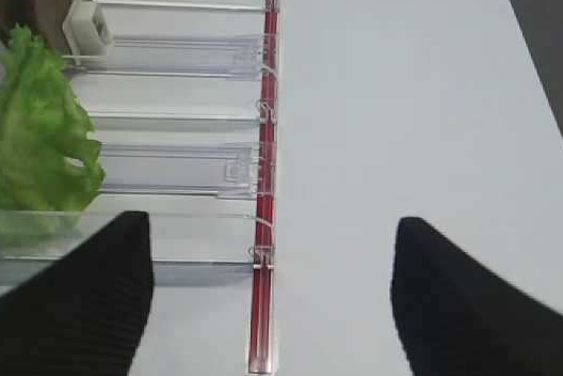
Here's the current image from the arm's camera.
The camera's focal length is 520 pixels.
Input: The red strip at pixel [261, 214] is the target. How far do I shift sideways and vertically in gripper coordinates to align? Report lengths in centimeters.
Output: You'd move 1.0 cm to the left and 9.4 cm down.
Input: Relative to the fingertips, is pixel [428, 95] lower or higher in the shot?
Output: Pixel [428, 95] is higher in the shot.
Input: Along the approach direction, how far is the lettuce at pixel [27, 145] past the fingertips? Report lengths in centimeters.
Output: Roughly 14.1 cm.
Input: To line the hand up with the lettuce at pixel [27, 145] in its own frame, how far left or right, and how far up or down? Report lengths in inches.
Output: In gripper coordinates, pointing the fingers straight at the lettuce at pixel [27, 145] calls for a shift of 5.0 in to the left and 1.4 in down.
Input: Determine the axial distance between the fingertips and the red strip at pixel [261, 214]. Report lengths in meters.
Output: Looks like 0.172 m.
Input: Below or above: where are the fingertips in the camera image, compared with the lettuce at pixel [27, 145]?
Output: The fingertips appear below the lettuce at pixel [27, 145] in the camera image.
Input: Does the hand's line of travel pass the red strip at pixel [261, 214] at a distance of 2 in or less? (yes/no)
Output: no
